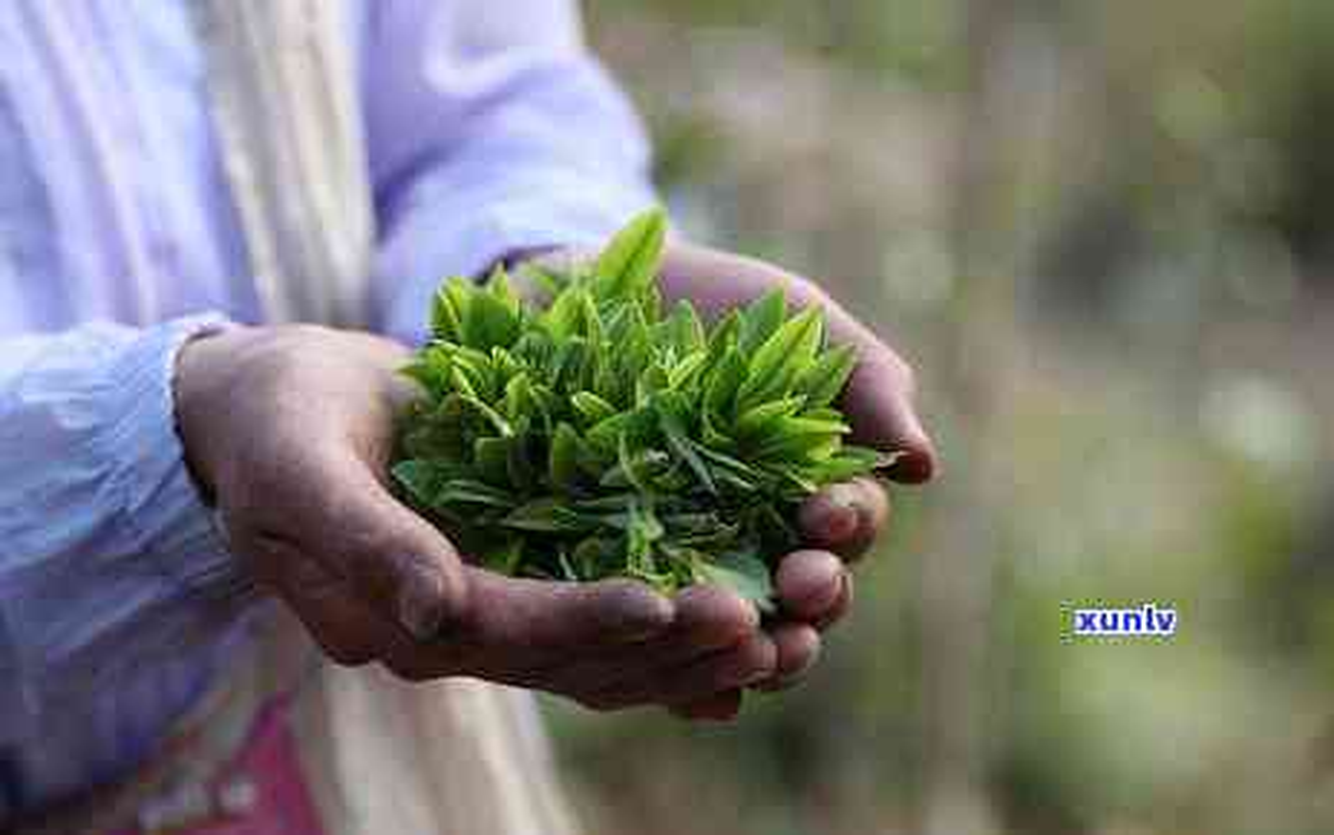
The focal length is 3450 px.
| the green foliage located at (x=623, y=427) span across | 13 cm. |
| the green foliage located at (x=623, y=427) distance from viewpoint | 92 cm. |
